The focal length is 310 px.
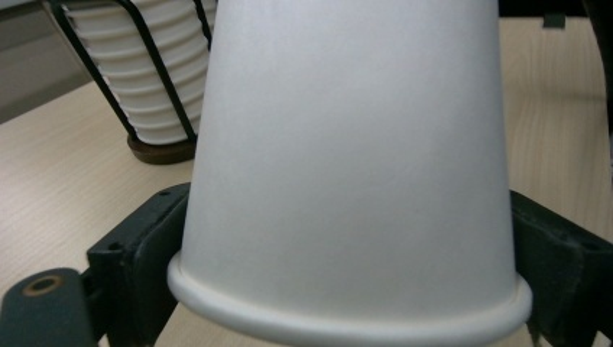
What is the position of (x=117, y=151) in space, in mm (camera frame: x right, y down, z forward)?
(-180, -22, 298)

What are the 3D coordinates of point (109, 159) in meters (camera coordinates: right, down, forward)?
(-0.184, -0.013, 0.290)

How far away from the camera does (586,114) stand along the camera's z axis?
231mm

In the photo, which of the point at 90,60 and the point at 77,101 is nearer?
the point at 90,60

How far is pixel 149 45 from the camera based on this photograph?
0.211 m

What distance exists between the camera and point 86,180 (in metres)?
0.270

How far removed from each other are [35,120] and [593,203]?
0.554m

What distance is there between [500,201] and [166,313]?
78 millimetres

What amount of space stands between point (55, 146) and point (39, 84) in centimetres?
136.8

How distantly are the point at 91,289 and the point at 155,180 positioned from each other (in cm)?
20.6

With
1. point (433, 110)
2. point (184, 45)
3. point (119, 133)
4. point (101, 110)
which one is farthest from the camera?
point (101, 110)

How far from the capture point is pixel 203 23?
0.841 feet

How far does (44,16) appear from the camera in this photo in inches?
50.41

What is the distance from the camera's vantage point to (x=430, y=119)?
55mm

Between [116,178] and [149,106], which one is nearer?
[149,106]

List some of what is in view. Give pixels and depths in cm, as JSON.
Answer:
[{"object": "cup", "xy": [354, 180], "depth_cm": 5.4}]

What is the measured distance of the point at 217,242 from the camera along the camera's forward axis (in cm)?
6.2

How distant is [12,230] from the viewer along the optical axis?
0.770ft
